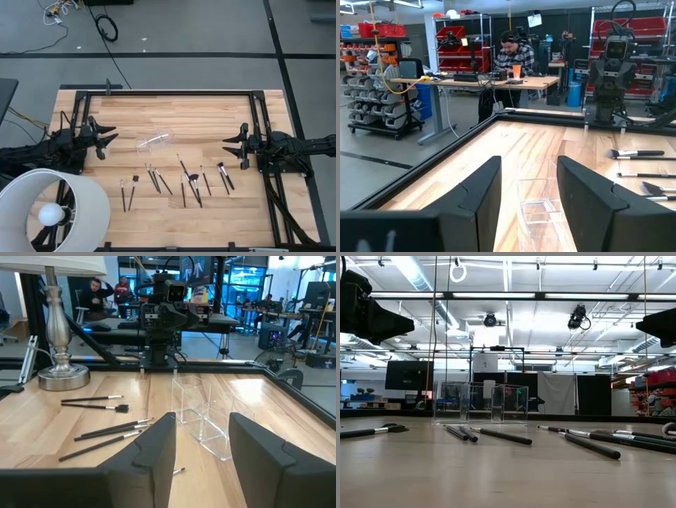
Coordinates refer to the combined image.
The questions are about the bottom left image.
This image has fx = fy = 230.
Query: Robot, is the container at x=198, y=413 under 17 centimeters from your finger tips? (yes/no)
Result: no
